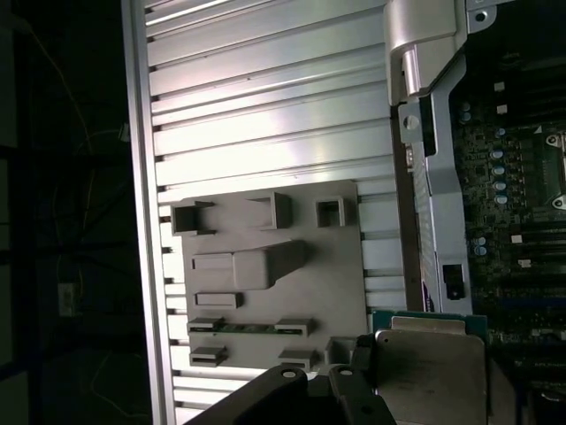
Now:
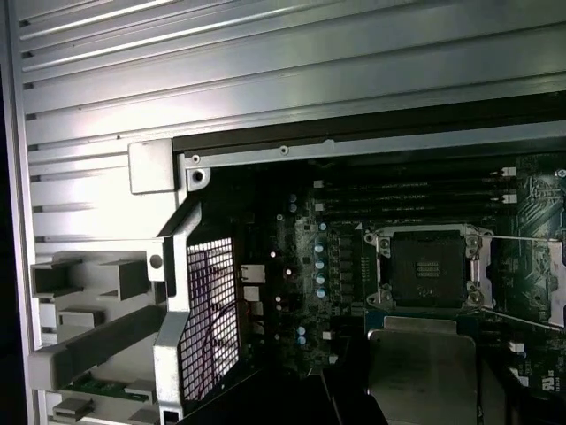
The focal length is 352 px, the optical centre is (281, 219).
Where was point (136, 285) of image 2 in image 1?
[283, 219]
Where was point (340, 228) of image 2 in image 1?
[517, 134]
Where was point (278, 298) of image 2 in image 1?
hidden
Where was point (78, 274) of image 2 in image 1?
[208, 218]
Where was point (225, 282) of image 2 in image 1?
hidden
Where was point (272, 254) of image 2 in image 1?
hidden
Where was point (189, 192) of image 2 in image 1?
[469, 35]
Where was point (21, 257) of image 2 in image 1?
[140, 209]
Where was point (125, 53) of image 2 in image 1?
out of view
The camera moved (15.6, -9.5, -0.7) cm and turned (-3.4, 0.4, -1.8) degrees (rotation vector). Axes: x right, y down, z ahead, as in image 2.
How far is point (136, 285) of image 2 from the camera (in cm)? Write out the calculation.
In image 1: (283, 219)
Lens distortion: small
With the camera's turn undone = (283, 219) rotated by (3.4, -0.4, 1.8) degrees = (281, 198)
Shift in x = 281 - 136 = 145 px
Pixels from centre = 281 - 281 = 0 px
Depth = (focal length * move right - pixels from centre * move ahead) / shift = (352 * 15.6 - 0 * (-0.7)) / 145 = (5491.2 - 0) / 145 = 5491.2 / 145 = 37.9 cm
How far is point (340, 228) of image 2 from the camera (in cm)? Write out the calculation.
In image 1: (517, 134)
Lens distortion: small
With the camera's turn undone = (517, 134) rotated by (3.4, -0.4, 1.8) degrees = (520, 120)
Shift in x = 520 - 340 = 180 px
Pixels from centre = 520 - 281 = 239 px
Depth = (focal length * move right - pixels from centre * move ahead) / shift = (352 * 15.6 - 239 * (-0.7)) / 180 = (5491.2 - (-167.3)) / 180 = 5658.5 / 180 = 31.4 cm
